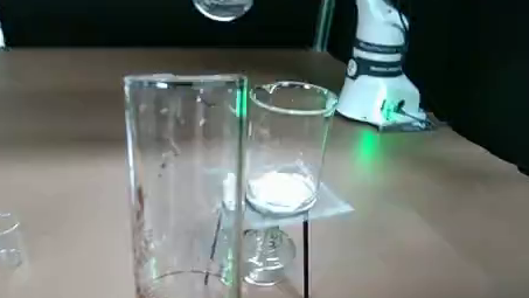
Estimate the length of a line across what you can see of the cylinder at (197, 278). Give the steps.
True size ≈ 3.0 cm
Edge pixels: (134, 278), (239, 278)
Apparent size = 239 − 134 = 105 px
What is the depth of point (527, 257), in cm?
67.0
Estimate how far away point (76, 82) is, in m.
1.21
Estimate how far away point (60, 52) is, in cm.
145.6
